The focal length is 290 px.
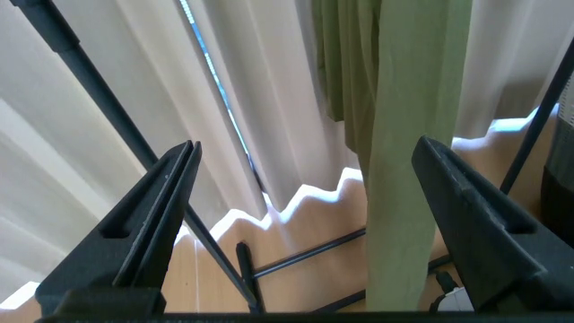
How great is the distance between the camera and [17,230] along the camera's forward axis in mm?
739

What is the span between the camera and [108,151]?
0.650 meters

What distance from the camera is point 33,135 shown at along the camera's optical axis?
0.590 m

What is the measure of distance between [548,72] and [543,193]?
34.1 cm

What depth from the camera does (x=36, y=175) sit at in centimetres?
64.3

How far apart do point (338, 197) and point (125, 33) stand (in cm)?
74.6

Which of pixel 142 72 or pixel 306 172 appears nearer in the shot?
pixel 142 72

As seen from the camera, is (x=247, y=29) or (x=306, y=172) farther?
(x=306, y=172)

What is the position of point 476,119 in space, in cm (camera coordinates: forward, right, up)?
(87.0, 58.3, 12.6)

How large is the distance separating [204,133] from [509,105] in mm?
893

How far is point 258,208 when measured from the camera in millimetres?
952

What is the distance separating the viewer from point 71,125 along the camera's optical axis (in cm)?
59.5

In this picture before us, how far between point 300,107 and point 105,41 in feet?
1.384

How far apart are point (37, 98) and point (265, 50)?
445 millimetres

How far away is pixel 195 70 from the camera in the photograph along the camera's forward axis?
1.913 ft

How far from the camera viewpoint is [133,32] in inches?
20.01

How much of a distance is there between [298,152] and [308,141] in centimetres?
4.9

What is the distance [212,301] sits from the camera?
0.848 metres

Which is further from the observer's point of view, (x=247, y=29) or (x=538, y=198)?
(x=538, y=198)

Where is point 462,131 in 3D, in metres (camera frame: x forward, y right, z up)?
(0.909, 0.563, 0.094)

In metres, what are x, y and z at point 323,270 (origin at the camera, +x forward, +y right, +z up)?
(0.843, 0.115, -0.317)
